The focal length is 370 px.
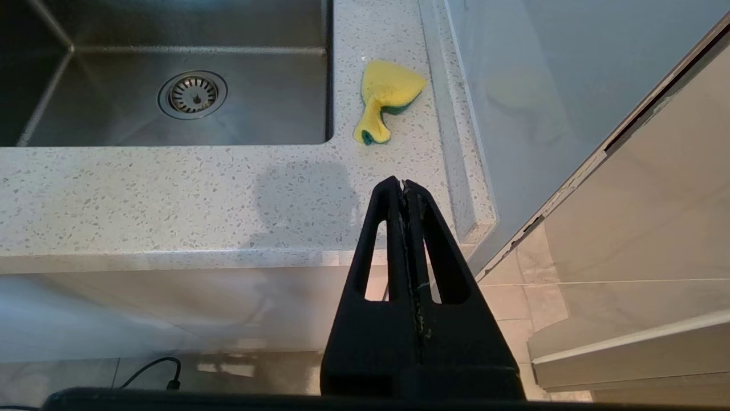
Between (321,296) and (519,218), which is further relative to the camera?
(321,296)

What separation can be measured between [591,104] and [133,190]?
315mm

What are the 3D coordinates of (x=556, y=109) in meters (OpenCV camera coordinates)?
(0.098, -0.050, 0.189)

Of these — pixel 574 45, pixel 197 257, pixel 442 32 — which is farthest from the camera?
pixel 442 32

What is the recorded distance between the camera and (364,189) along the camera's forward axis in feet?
0.99

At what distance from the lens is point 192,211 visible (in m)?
0.28

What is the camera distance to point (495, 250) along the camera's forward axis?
264 millimetres

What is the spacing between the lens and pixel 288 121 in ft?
1.98

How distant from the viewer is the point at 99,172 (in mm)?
296

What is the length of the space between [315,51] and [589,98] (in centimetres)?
60.5

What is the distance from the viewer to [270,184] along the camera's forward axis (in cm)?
29.9

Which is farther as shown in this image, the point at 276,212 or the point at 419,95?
the point at 419,95

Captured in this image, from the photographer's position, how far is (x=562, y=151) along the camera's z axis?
0.18 metres

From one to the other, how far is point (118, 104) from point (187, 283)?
1.449 feet

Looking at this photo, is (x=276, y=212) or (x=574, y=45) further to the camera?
(x=276, y=212)

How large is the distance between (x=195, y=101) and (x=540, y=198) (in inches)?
23.24

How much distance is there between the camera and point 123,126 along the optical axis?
0.58m

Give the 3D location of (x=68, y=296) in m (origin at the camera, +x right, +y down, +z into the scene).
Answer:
(-0.289, 0.086, 0.351)

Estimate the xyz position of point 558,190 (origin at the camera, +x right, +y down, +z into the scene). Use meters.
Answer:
(0.100, -0.009, 0.191)

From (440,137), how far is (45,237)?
0.32 meters

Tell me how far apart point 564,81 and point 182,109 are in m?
0.60

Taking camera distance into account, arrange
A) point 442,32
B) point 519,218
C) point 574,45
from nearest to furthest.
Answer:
point 574,45 < point 519,218 < point 442,32

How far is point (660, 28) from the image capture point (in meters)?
0.13
